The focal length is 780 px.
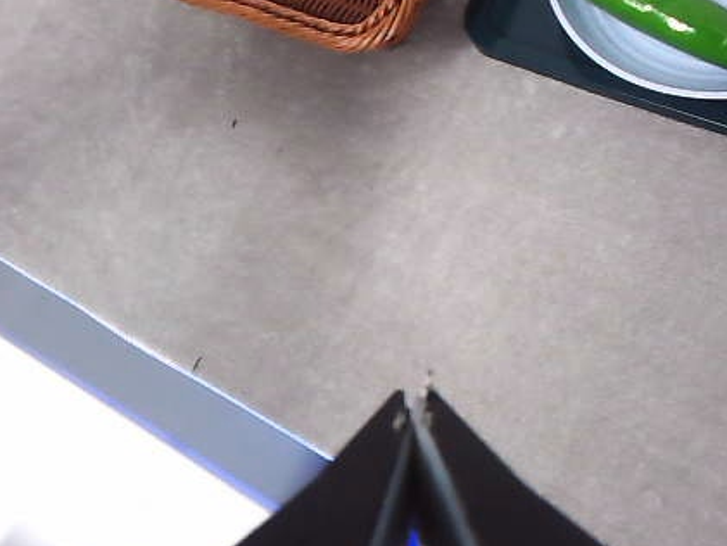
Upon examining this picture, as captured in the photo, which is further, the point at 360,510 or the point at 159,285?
the point at 159,285

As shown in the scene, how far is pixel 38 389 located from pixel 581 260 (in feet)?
1.15

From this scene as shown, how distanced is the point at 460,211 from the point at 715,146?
5.33 inches

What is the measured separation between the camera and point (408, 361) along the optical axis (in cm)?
41.7

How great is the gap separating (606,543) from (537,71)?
0.25m

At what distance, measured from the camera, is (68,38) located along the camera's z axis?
0.60 m

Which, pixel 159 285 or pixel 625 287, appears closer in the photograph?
pixel 625 287

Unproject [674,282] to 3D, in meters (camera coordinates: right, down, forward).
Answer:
(0.152, 0.005, 0.372)

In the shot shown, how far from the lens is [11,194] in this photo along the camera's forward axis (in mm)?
574

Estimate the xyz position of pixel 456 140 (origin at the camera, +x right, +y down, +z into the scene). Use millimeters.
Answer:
(53, -76, 441)

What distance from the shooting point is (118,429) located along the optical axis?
48.5 centimetres

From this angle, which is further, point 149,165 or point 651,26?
point 149,165

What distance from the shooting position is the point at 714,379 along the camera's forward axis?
353 millimetres

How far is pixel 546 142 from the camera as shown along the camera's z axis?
41.9 cm

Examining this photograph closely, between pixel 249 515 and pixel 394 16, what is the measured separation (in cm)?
28.0

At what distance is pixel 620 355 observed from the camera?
37.3 centimetres

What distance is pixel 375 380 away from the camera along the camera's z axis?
1.384 ft

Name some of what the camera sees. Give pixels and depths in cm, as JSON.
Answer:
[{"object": "pepper", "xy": [689, 7], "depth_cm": 37.7}]
